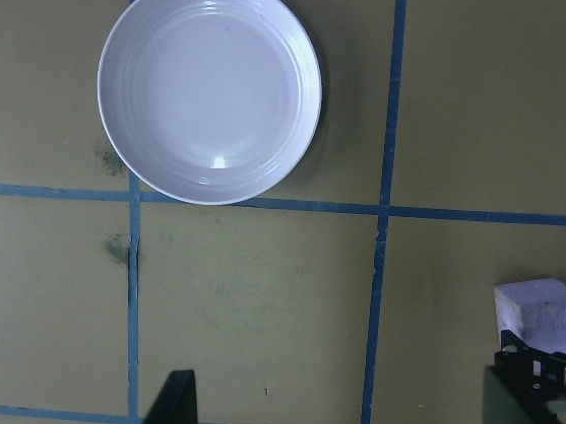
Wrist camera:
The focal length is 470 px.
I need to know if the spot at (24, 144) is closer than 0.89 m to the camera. yes
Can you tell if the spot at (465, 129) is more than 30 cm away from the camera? yes
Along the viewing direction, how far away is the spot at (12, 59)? About 45 cm from the camera.
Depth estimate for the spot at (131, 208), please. Looks like 46 cm.
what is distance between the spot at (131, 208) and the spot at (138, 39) Straight line: 16 cm.
